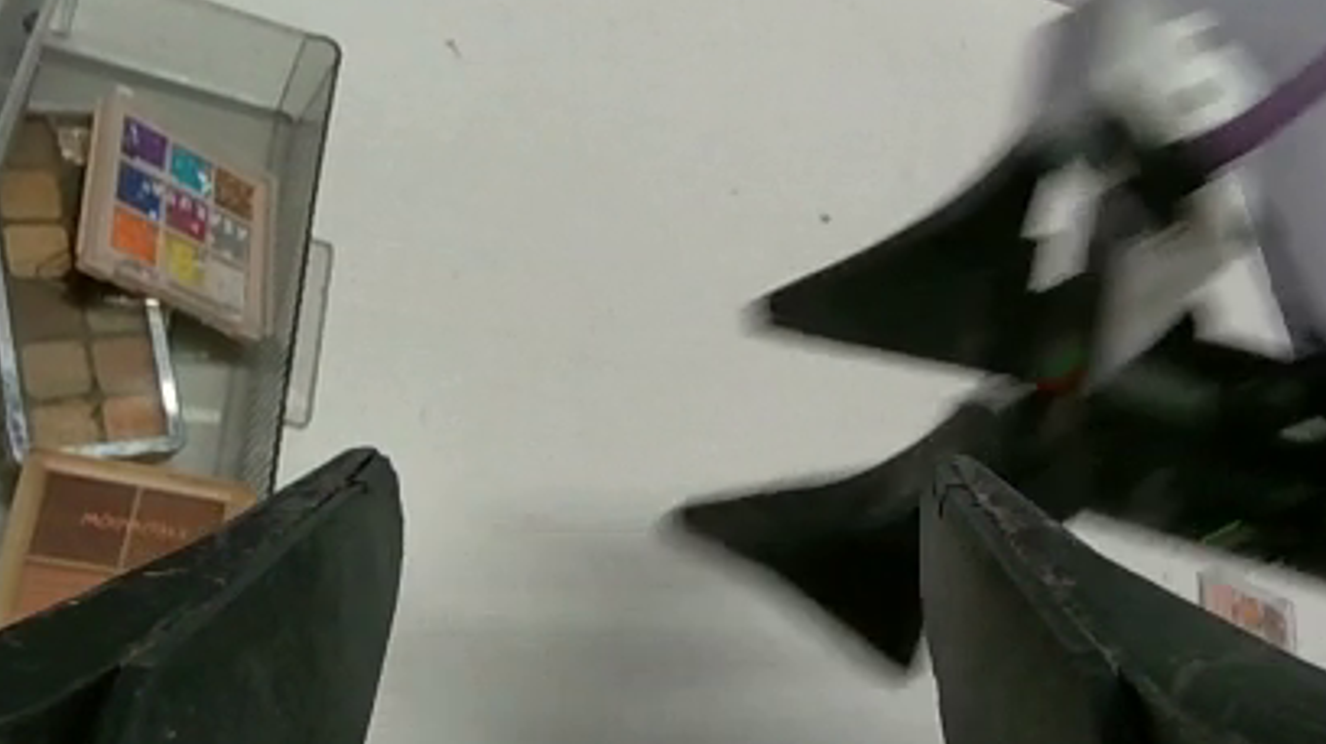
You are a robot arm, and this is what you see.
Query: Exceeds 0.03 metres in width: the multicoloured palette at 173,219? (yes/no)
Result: Yes.
